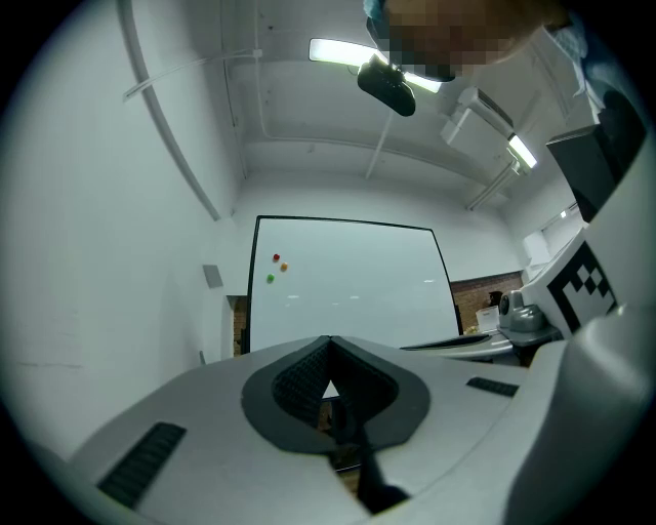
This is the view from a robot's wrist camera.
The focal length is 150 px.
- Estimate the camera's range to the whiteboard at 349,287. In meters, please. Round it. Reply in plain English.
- Seen from the camera, the whiteboard at 349,287 lies at a depth of 0.7 meters.
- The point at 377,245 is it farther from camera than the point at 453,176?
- No
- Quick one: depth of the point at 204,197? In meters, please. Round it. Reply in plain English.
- The depth of the point at 204,197 is 1.0 meters.
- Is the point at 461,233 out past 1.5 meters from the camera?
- Yes
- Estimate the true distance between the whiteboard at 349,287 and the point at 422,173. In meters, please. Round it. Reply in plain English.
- Measured point to point, the whiteboard at 349,287 and the point at 422,173 are 2.5 meters apart.
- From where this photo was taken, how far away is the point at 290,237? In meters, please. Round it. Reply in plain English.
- The estimated depth of the point at 290,237 from the camera is 0.8 meters.
